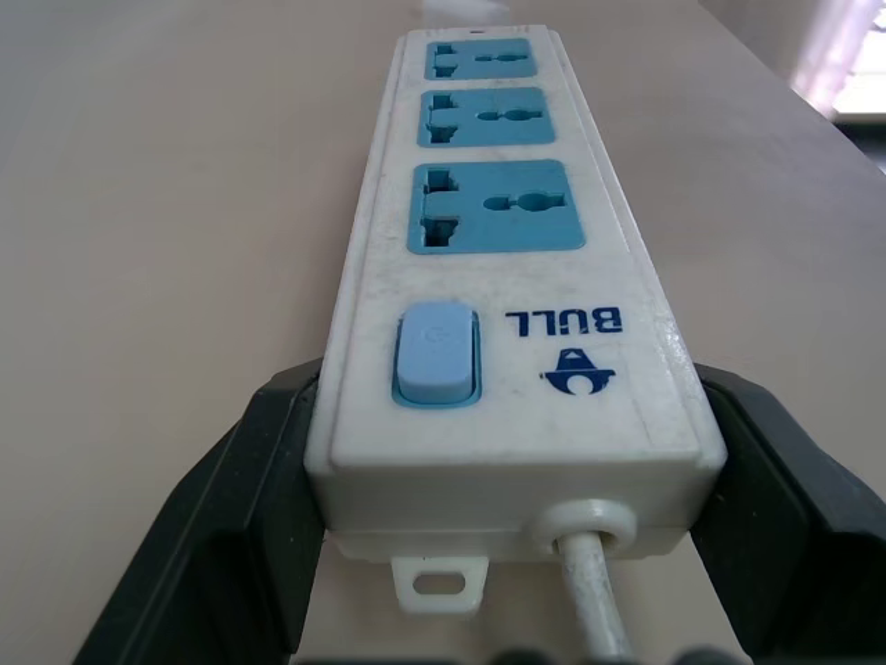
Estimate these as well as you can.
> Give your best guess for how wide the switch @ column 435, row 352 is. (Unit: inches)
0.4
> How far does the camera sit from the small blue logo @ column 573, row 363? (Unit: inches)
3.2
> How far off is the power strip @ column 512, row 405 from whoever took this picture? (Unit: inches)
3.0
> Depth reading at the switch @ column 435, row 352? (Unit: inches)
3.1
